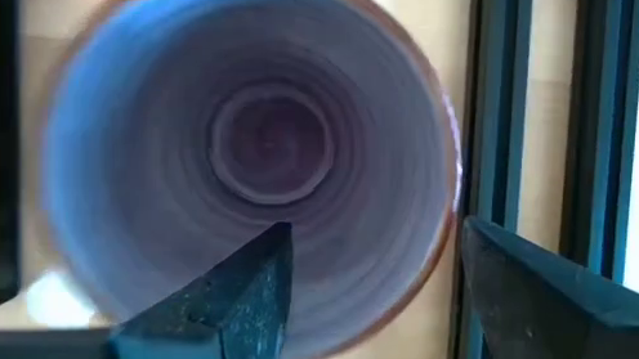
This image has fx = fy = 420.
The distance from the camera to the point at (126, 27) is 3in.
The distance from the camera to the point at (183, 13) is 4in.
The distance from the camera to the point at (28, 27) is 7in.
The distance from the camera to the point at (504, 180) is 7in.
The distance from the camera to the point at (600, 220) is 7in.
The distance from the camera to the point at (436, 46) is 8in.
